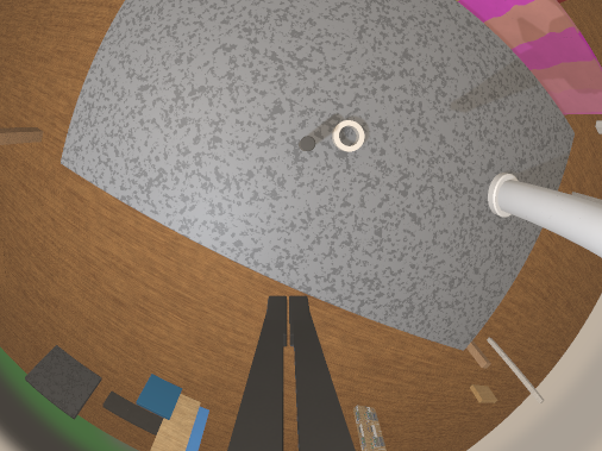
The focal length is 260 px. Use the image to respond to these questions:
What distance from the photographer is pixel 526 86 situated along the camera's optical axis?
14.34 inches

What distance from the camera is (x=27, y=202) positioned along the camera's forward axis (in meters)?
1.269

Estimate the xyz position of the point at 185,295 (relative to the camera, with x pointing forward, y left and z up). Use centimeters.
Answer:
(149.4, 72.6, -44.6)

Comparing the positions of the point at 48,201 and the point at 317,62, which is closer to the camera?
the point at 317,62

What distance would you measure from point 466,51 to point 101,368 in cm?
313.8

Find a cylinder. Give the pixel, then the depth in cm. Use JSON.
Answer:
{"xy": [307, 143], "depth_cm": 31.9}

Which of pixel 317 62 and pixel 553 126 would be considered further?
pixel 553 126

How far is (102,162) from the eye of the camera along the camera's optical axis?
0.389 meters

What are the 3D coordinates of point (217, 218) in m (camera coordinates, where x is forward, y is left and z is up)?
(0.428, 0.142, 0.012)

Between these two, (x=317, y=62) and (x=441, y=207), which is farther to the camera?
(x=441, y=207)

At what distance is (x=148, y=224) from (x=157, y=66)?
48.53 inches

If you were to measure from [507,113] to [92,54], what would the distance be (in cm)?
206.1

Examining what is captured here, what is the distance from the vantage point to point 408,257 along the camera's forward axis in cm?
46.0

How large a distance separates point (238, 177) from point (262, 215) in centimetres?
7.4

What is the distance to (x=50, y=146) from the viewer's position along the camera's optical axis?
46.15 inches

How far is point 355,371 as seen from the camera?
1.719 metres

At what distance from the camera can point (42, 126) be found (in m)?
1.121

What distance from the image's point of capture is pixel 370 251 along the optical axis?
453 millimetres
